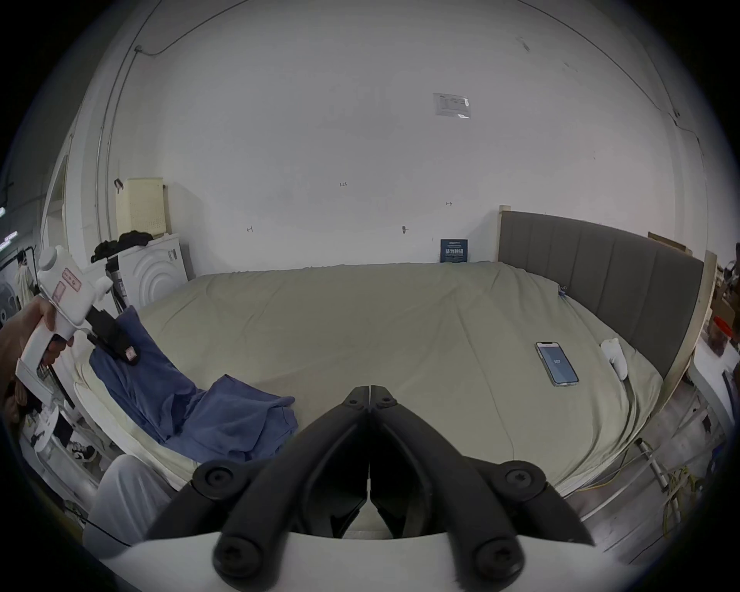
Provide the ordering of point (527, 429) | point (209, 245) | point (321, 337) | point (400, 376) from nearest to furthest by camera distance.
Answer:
point (527, 429)
point (400, 376)
point (321, 337)
point (209, 245)

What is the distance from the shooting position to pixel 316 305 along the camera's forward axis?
28.32 inches

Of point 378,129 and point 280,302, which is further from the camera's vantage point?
point 378,129

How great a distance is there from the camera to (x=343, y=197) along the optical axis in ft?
3.90

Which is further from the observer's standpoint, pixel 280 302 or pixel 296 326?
pixel 280 302

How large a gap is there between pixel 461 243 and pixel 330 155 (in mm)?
952

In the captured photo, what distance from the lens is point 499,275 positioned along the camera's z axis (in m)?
0.87

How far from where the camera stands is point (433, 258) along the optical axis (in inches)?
51.29

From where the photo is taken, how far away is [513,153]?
3.266 ft

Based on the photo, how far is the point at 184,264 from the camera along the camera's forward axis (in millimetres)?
1370

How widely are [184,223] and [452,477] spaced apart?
79.14 inches

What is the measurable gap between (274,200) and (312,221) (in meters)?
0.29

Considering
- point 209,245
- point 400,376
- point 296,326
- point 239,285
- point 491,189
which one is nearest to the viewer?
point 400,376

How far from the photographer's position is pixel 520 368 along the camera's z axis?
1.243 feet

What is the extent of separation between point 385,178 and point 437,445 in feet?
4.26

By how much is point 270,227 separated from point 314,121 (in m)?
0.72

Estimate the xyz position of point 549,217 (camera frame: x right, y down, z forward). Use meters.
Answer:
(0.753, -0.332, 0.677)

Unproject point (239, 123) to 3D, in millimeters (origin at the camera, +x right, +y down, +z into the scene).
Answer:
(-878, -1161, 983)

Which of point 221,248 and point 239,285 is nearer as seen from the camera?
point 239,285

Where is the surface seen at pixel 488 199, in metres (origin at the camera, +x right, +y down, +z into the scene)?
(0.726, -0.599, 1.136)

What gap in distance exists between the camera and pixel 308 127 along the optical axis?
40.14 inches

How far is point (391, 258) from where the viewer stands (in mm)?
1314

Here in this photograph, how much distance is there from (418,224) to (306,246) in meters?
0.69
